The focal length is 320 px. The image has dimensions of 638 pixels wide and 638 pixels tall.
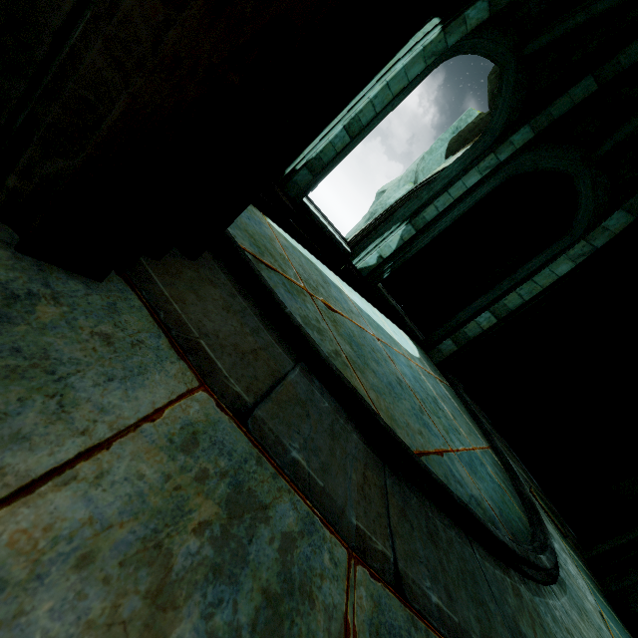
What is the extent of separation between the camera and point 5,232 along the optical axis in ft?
2.56

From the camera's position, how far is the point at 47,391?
0.62 metres

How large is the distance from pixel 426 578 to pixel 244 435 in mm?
951

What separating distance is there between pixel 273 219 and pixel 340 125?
2602 mm

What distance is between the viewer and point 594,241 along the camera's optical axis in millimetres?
7438

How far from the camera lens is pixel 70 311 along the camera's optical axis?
2.55 feet

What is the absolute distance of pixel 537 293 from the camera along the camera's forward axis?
311 inches

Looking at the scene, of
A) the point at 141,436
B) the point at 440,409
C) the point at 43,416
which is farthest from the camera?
the point at 440,409

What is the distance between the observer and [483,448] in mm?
5473

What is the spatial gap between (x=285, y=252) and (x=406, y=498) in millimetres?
2529

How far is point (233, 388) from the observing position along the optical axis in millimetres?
1077

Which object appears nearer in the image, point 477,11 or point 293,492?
point 293,492

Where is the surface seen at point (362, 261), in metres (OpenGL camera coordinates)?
(1.29, 1.70, -9.48)

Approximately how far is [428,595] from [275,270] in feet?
7.13

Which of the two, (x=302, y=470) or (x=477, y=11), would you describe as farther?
(x=477, y=11)

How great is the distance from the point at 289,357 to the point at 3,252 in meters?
1.08

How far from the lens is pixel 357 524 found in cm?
112

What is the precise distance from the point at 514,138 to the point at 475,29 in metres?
2.54

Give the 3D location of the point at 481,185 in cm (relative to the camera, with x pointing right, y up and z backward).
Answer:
(442, 361, -866)

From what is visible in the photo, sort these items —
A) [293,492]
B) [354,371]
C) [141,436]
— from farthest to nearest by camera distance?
[354,371], [293,492], [141,436]

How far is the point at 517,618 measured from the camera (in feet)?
5.48

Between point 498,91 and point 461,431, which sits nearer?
point 461,431

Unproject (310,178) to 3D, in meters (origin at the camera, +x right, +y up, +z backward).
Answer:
(-0.21, 3.45, -7.86)
